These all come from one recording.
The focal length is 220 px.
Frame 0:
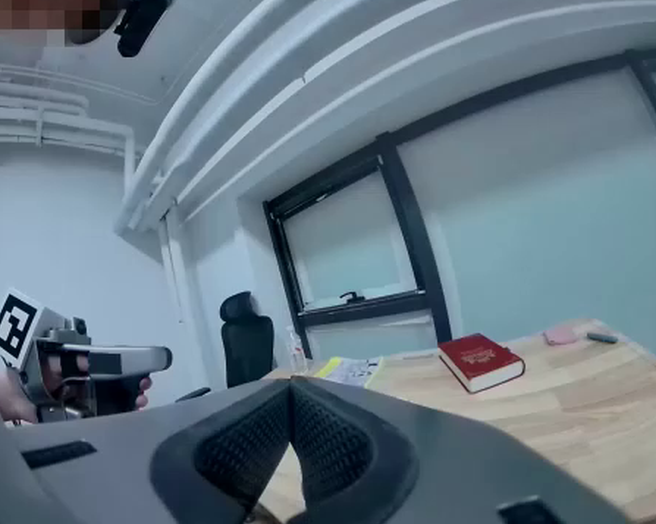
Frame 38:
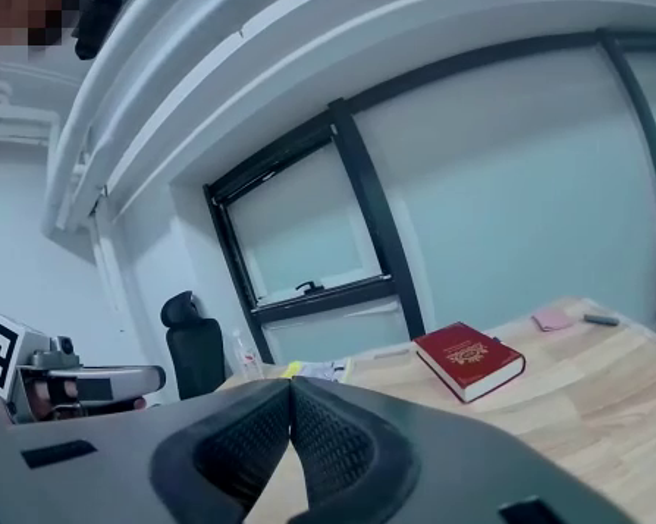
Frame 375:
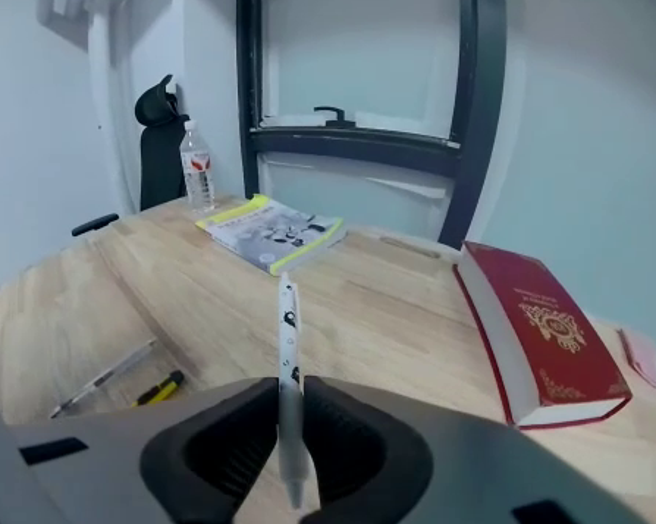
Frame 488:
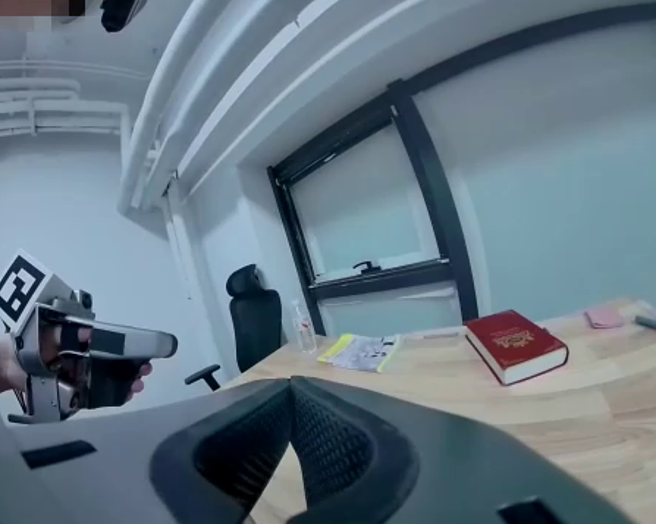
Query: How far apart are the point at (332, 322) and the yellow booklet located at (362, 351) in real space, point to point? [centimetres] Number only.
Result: 77
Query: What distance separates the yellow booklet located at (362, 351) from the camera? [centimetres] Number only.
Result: 75
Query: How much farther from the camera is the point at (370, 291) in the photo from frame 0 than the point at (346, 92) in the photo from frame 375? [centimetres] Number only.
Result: 66
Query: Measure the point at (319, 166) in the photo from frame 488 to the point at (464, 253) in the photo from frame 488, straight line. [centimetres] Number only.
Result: 92
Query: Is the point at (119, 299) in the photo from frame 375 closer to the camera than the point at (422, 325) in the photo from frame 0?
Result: yep
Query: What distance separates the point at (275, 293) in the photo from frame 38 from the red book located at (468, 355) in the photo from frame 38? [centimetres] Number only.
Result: 109
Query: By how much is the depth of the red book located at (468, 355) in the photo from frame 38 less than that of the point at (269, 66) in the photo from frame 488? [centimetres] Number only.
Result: 33
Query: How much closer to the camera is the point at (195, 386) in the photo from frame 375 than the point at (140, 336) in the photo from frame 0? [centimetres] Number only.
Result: 115
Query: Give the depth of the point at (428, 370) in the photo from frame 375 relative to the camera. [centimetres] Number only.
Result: 21
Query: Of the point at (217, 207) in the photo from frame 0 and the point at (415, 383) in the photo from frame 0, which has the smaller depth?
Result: point at (415, 383) in the photo from frame 0
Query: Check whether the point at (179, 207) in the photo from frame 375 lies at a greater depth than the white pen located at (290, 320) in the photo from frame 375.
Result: yep
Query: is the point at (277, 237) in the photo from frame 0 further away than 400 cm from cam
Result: nope
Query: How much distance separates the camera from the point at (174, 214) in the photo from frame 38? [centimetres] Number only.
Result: 104
